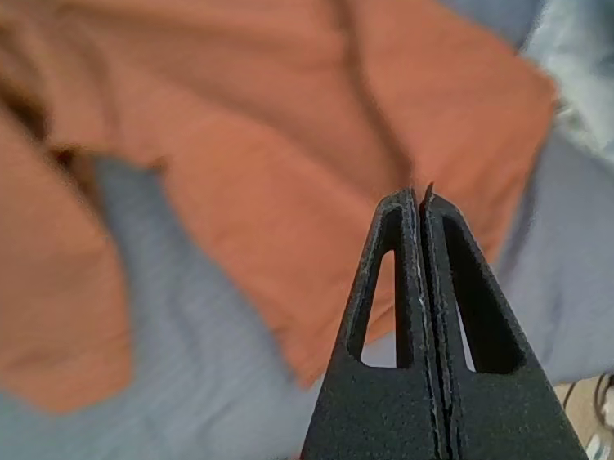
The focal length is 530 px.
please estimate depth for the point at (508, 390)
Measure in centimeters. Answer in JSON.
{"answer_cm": 8.1}
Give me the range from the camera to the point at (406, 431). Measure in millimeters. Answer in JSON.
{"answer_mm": 76}
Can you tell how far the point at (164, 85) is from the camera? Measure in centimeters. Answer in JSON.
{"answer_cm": 29.1}
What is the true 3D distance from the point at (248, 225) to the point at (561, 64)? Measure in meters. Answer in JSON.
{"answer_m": 0.267}
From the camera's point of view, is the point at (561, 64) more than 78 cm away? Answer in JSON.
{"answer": false}
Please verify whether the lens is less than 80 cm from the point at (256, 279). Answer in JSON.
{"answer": true}
